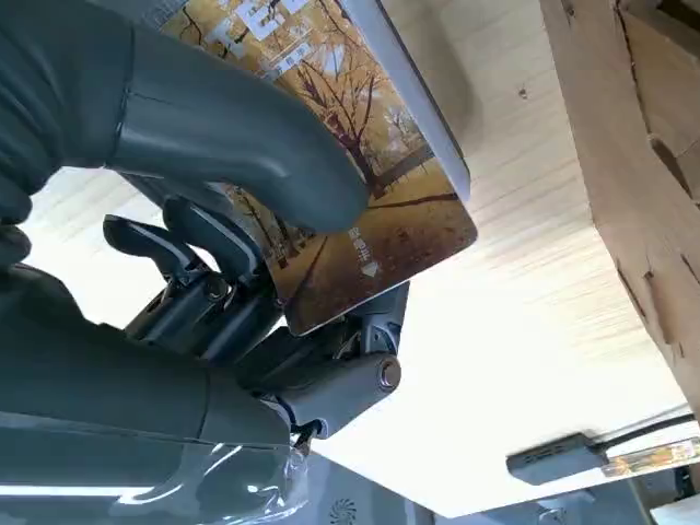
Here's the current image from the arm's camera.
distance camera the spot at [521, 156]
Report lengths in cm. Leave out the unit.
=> 19.2
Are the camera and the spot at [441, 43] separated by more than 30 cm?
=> No.
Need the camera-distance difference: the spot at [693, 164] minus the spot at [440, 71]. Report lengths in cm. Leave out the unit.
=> -8.0
